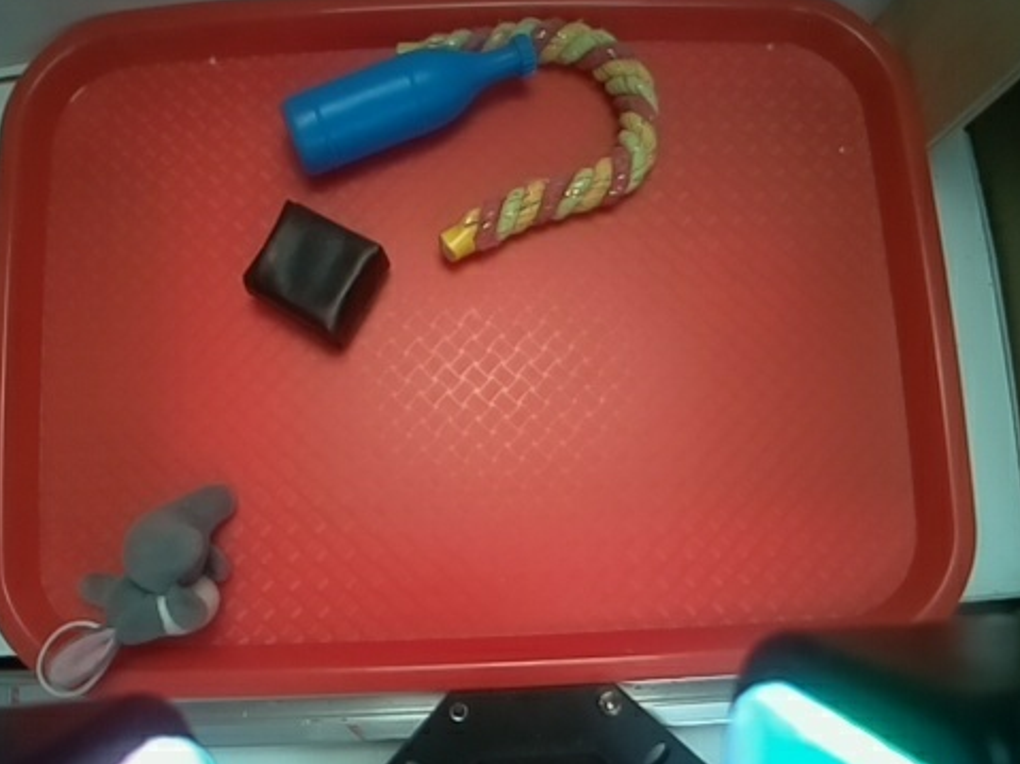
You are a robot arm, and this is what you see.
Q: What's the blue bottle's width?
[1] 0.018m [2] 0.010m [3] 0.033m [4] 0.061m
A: 3
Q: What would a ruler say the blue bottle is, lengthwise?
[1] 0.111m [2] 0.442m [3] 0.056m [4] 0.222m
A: 1
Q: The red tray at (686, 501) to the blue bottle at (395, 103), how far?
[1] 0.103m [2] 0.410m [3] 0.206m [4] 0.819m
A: 3
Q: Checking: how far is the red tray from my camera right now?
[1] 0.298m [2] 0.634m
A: 1
